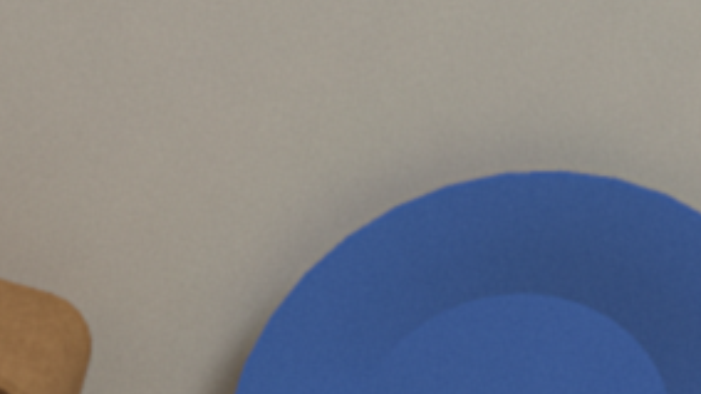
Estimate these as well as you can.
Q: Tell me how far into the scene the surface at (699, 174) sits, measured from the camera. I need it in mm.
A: 315 millimetres.
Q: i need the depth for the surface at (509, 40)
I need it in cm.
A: 30.1 centimetres.
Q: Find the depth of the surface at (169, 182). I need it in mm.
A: 296 millimetres.
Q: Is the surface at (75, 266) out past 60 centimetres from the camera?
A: No.
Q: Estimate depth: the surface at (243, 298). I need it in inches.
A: 12.0 inches.
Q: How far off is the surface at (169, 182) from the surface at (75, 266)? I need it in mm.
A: 42 millimetres.
